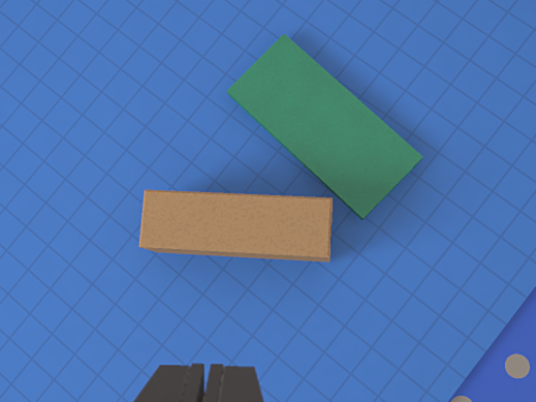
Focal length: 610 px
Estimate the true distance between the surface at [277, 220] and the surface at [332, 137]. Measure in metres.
roughly 0.044 m

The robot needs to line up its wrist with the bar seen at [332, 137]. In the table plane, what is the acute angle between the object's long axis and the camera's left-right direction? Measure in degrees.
roughly 45°

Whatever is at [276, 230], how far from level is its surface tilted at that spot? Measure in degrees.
roughly 0°

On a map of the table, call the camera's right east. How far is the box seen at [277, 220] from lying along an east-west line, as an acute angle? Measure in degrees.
roughly 4°

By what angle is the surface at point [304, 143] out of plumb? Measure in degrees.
roughly 90°

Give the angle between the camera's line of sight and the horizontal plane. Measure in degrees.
roughly 79°

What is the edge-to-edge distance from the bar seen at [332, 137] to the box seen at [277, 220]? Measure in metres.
roughly 0.005 m

